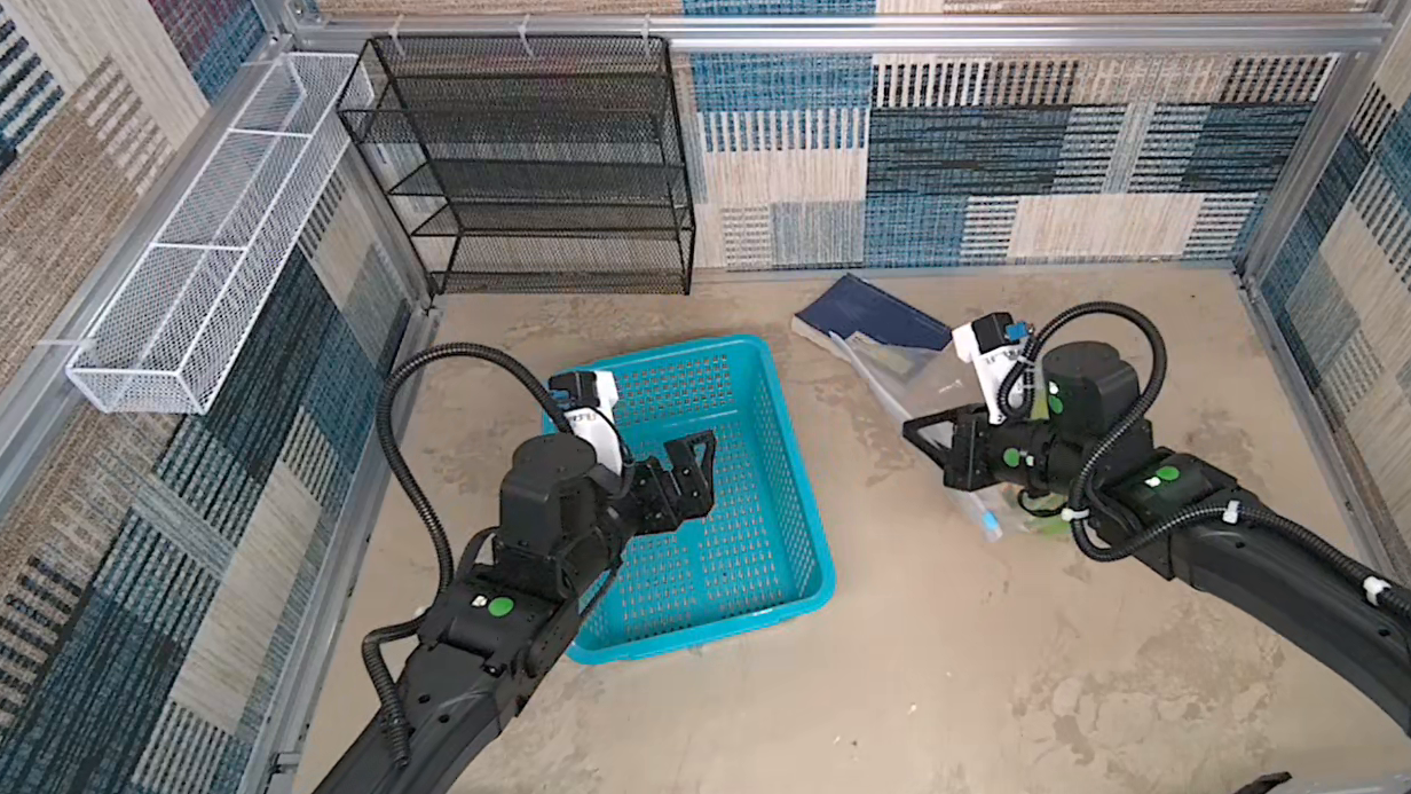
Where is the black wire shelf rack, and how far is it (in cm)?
(512, 165), 112.0 cm
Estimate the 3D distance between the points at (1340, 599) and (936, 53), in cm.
73.2
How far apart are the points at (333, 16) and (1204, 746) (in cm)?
116.8
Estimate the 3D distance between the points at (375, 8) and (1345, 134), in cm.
113.4
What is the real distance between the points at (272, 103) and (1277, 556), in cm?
98.2
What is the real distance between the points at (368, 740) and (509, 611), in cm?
10.7
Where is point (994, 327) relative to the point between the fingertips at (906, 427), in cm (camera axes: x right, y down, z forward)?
6.5, -9.1, -8.0
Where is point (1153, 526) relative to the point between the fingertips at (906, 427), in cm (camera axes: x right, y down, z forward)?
14.6, 5.1, -21.2
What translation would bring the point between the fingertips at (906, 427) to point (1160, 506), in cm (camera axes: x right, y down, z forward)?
14.9, 3.7, -21.7
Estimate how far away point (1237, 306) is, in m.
1.19
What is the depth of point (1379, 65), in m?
0.98
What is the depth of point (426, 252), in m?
1.22
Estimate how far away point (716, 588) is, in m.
0.94
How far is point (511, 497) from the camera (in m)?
0.57
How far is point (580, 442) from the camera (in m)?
0.62
